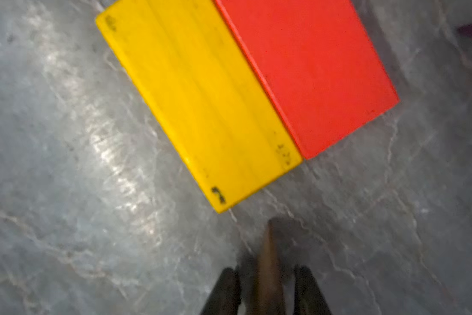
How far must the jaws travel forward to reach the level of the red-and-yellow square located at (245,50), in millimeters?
12 mm.
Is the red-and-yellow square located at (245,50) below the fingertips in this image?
No.
